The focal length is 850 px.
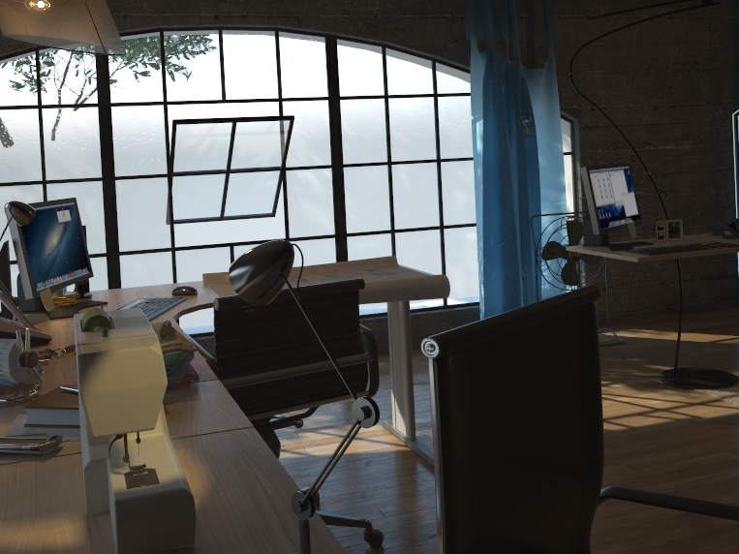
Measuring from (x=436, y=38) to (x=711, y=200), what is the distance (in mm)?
2364

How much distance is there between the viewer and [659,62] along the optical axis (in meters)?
5.82

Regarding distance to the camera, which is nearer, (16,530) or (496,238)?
(16,530)

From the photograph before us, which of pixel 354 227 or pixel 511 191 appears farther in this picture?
pixel 354 227

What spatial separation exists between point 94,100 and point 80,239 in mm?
16779

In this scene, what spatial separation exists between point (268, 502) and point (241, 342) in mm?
1217

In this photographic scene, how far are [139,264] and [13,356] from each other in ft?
52.5

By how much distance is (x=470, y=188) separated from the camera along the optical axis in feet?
51.6

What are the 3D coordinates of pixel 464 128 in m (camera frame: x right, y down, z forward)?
(1.84, -2.87, 16.40)

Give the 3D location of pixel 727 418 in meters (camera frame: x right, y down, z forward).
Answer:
(1.56, 0.61, 3.89)

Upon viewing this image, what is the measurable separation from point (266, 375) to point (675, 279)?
4.32 meters

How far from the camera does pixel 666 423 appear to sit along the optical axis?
3856 millimetres

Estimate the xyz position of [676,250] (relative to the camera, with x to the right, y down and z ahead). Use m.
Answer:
(1.34, -0.12, 3.80)

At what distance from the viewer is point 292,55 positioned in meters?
18.3

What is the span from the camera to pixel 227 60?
18490 mm

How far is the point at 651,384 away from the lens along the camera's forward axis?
444cm

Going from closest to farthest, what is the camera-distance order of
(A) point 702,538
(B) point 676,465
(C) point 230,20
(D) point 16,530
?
(D) point 16,530
(A) point 702,538
(B) point 676,465
(C) point 230,20

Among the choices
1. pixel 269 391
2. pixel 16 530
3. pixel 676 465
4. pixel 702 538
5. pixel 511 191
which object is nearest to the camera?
pixel 16 530

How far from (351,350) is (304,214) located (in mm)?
14341

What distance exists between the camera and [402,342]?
3647mm

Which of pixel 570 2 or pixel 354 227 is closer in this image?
pixel 570 2

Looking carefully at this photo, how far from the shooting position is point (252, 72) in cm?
1850

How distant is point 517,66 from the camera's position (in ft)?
17.3
